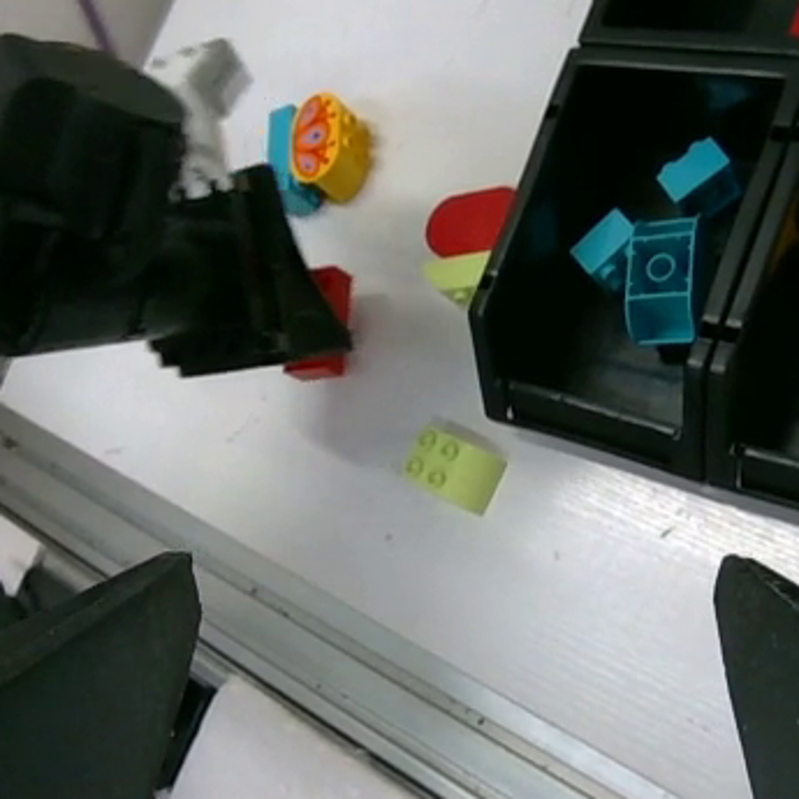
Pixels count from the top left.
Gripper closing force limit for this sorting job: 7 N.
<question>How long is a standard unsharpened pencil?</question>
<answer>About 19 cm</answer>
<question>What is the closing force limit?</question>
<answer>7 N</answer>
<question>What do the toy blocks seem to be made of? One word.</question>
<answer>Plastic</answer>
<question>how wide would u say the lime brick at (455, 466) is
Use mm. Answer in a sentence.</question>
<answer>Edge to edge, the lime brick at (455, 466) spans 32mm.</answer>
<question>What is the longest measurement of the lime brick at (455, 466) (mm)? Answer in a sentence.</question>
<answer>The span of the lime brick at (455, 466) along its longest direction is 50mm.</answer>
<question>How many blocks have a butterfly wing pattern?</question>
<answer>There is one block with a butterfly wing pattern.</answer>
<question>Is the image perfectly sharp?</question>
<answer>No, the image looks somewhat soft and blurry.</answer>
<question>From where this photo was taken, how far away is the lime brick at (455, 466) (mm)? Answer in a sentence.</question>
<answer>Along the camera's viewing axis, the lime brick at (455, 466) is 483mm out.</answer>
